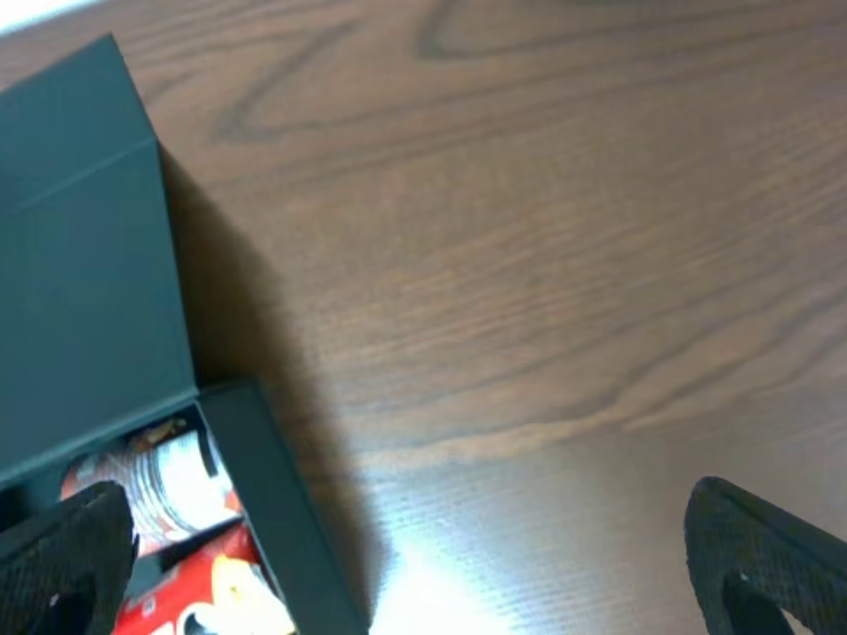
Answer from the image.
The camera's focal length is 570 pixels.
**Question:** How far forward of the tool tip is the box @ (18, 302), along the tool axis in cm?
**Answer:** 24.4 cm.

**Question:** Test item: indicate whether the box @ (18, 302) is located left or right of the gripper.
**Answer:** Left.

